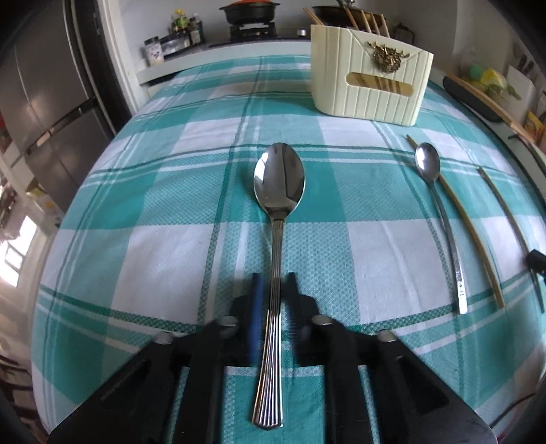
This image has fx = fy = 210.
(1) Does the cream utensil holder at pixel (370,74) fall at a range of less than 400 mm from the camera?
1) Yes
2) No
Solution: 1
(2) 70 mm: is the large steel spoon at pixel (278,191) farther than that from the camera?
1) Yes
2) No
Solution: 1
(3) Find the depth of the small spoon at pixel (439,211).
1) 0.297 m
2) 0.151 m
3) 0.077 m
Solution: 2
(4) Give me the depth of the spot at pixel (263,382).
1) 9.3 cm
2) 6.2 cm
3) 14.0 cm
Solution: 1
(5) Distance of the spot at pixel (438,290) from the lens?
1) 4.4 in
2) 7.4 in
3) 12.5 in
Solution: 1
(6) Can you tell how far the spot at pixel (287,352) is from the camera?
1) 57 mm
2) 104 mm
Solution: 2
